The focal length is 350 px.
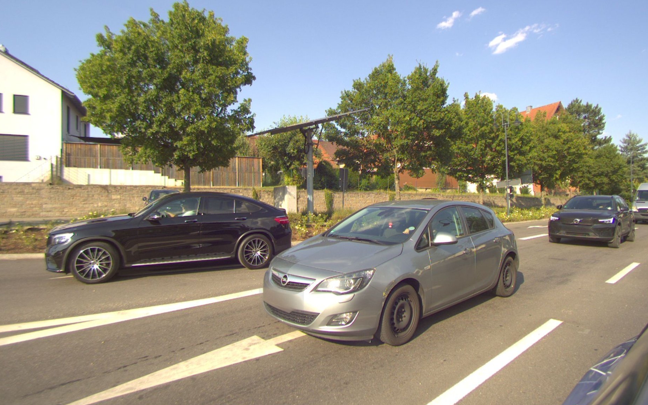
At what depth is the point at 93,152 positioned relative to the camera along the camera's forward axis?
25556 millimetres

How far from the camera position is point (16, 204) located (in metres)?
21.3

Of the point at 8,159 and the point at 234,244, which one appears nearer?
the point at 234,244

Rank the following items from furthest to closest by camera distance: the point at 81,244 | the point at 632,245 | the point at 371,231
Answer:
1. the point at 632,245
2. the point at 81,244
3. the point at 371,231

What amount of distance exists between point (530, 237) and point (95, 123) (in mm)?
15685

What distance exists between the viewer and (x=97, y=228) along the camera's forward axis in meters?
6.00

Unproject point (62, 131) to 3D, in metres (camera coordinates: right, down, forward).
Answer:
(-20.27, -5.31, 26.82)

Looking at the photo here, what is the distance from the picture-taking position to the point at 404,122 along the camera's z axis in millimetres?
14525

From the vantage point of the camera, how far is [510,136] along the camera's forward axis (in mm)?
23118

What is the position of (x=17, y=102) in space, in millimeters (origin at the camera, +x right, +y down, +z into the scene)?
(-22409, -6991, 25176)

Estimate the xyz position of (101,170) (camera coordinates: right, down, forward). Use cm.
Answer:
(-1629, -230, 2543)

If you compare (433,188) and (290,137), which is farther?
(433,188)

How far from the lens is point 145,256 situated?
6.41 metres

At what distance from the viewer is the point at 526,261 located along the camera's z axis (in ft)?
26.7

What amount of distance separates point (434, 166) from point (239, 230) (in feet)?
42.6

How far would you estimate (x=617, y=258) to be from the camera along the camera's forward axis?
8.55 meters

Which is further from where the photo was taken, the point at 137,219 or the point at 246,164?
the point at 246,164

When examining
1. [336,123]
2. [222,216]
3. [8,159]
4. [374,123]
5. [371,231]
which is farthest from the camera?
[8,159]

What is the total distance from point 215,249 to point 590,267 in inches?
307

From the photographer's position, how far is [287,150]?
28.3 metres

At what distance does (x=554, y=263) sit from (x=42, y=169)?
31826mm

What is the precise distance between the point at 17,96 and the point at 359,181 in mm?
27739

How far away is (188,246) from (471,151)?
2144cm
